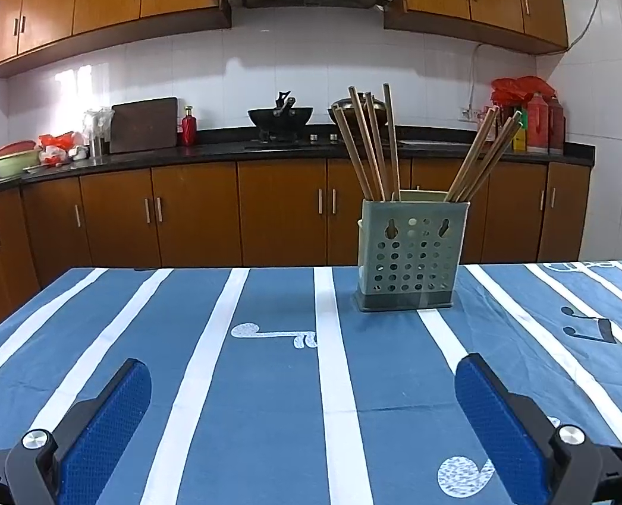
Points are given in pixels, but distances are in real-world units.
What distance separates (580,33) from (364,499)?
8.005 ft

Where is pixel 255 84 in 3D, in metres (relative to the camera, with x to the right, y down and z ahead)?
(-0.301, -0.933, 1.867)

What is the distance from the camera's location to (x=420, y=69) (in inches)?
75.12

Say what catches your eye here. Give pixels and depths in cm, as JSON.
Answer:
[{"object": "blue striped tablecloth", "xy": [257, 403], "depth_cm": 29.4}, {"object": "cutting board", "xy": [144, 124], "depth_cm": 181.2}, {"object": "grey-green perforated utensil holder", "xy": [410, 255], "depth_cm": 43.2}, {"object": "kitchen counter", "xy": [245, 154], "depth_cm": 145.0}, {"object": "wok", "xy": [282, 121], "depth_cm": 159.3}]

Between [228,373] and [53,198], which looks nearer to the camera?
[228,373]

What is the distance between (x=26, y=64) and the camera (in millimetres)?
1492

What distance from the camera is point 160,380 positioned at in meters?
0.315

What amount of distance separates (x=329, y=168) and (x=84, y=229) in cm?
115.0

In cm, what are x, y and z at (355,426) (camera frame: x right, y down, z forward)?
(3.6, 13.8, 26.8)

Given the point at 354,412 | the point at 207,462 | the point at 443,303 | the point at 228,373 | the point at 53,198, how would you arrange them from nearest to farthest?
the point at 207,462 → the point at 354,412 → the point at 228,373 → the point at 443,303 → the point at 53,198

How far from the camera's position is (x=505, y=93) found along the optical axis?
1.845m

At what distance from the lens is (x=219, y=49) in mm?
1784

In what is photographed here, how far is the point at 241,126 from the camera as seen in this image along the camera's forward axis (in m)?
1.936

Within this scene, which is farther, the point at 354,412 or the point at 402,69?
the point at 402,69

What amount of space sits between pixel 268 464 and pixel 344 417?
0.251 ft

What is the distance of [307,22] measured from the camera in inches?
70.04

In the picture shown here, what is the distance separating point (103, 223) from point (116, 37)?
41.69 inches

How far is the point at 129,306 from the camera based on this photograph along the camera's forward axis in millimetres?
456
